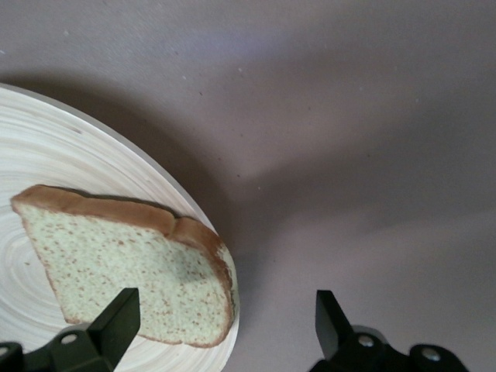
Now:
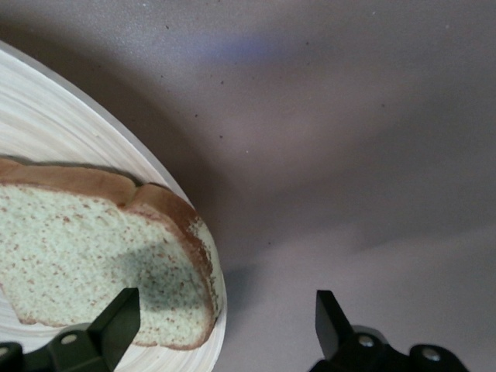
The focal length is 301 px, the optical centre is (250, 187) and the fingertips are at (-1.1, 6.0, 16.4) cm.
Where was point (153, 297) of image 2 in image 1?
[184, 304]
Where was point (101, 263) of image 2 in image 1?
[144, 276]
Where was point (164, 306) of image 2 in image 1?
[192, 312]
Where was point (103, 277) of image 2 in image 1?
[144, 288]
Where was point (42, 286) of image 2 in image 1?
[90, 292]
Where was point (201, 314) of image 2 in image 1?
[222, 318]
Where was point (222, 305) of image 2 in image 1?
[237, 311]
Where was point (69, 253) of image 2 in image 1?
[118, 267]
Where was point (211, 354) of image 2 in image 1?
[225, 352]
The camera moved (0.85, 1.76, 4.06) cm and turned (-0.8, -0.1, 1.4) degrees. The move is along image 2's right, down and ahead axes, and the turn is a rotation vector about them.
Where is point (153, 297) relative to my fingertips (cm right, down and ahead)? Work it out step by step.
In image 1: (184, 304)
Lens distortion: small
Corrected for the turn = (184, 304) rotated by (0.8, 0.1, -1.4) degrees = (188, 301)
Shift in x = 188 − 153 = 35 px
Pixels from centre = 188 − 250 = -62 px
Depth = (focal length × move right − pixels from centre × move ahead) / shift = (301 × 0.85 − (-62) × 4.06) / 35 = (255.85 − (-251.72)) / 35 = 507.57 / 35 = 14.5 cm
Right of the camera = (x − centre x) × depth / focal length = (153 − 250) × 14.5 / 301 = -4.7 cm
Down from the camera = (y − centre y) × depth / focal length = (297 − 187) × 14.5 / 301 = 5.3 cm
From the fingertips = (right, down, depth) − fingertips = (-4.7, 5.3, 14.5) − (-1.1, 6.0, 16.4) = (-3.6, -0.7, -1.9) cm
Between the fingers? maybe
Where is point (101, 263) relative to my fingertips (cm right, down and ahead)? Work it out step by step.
In image 1: (144, 276)
Lens distortion: small
Corrected for the turn = (144, 276) rotated by (0.8, 0.1, -1.4) degrees = (147, 274)
Shift in x = 147 − 101 = 46 px
Pixels from centre = 147 − 250 = -103 px
Depth = (focal length × move right − pixels from centre × move ahead) / shift = (301 × 0.85 − (-103) × 4.06) / 46 = (255.85 − (-418.18)) / 46 = 674.03 / 46 = 14.7 cm
Right of the camera = (x − centre x) × depth / focal length = (101 − 250) × 14.7 / 301 = -7.3 cm
Down from the camera = (y − centre y) × depth / focal length = (263 − 187) × 14.7 / 301 = 3.7 cm
From the fingertips = (right, down, depth) − fingertips = (-7.3, 3.7, 14.7) − (-1.1, 6.0, 16.4) = (-6.2, -2.3, -1.7) cm
Between the fingers? no
